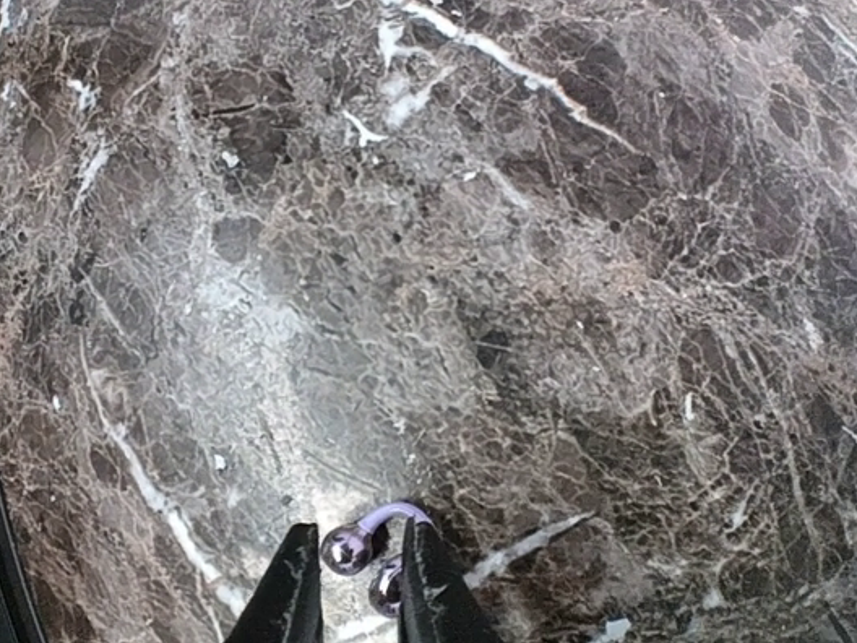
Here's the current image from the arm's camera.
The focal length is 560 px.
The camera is 13.9 cm above the work surface.
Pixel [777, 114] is 0.0 cm above the work surface.
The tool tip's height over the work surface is 3.9 cm.
